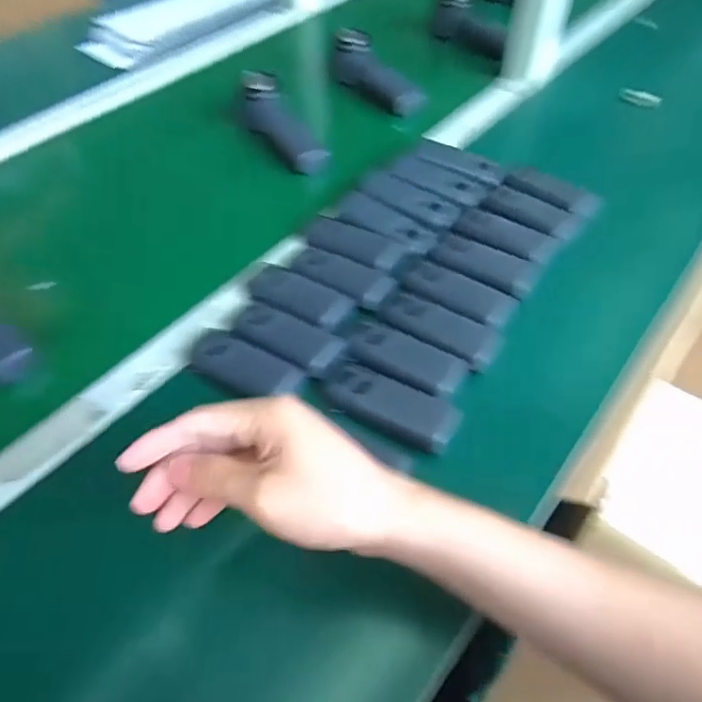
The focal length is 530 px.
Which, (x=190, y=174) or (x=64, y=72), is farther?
(x=64, y=72)

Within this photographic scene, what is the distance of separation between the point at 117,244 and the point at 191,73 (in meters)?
0.297

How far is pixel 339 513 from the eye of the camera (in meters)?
0.260

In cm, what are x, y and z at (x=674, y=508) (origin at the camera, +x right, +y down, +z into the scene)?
(43.7, 21.2, 71.2)

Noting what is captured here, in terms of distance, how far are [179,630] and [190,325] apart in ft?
1.948

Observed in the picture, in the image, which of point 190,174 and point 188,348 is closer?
point 188,348

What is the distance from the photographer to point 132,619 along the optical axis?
0.803m

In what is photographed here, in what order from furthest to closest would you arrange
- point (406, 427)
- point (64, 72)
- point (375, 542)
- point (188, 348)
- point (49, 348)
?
1. point (64, 72)
2. point (49, 348)
3. point (188, 348)
4. point (406, 427)
5. point (375, 542)

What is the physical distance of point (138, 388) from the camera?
43.6 cm

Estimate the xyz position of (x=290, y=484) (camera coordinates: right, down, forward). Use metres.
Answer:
(-0.029, 0.065, 0.259)

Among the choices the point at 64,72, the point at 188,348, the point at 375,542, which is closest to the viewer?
the point at 375,542

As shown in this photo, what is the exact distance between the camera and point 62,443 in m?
0.410

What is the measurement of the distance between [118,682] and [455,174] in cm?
84.0

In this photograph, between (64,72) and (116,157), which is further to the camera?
(64,72)

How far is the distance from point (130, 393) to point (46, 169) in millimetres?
504

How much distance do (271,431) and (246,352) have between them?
182mm

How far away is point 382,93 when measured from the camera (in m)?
0.670

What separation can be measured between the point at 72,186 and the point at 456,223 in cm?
59.7

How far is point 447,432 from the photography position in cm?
39.5

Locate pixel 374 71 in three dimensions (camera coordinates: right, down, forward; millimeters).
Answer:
(31, -373, 703)

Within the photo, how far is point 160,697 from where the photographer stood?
79.6cm

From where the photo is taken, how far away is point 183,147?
882 mm

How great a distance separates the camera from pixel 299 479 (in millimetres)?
262
